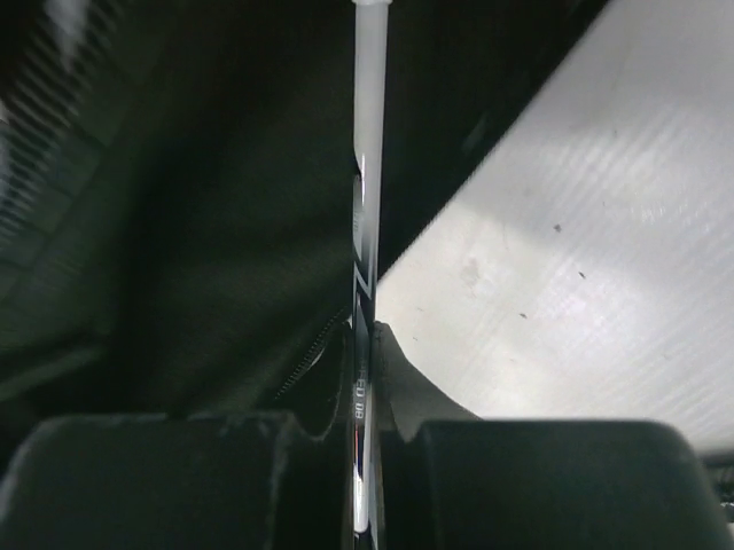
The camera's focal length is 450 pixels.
The surface at x=391, y=401 sits 8.3 centimeters from the camera.
The surface at x=101, y=447 is at a depth of 3.3 centimeters.
The depth of the surface at x=133, y=441 is 3.3 centimeters.
In this photo, of the surface at x=693, y=257 and the surface at x=643, y=407, the one closer to the camera is the surface at x=693, y=257.
The camera sees the surface at x=554, y=38 at a depth of 14.9 centimeters.
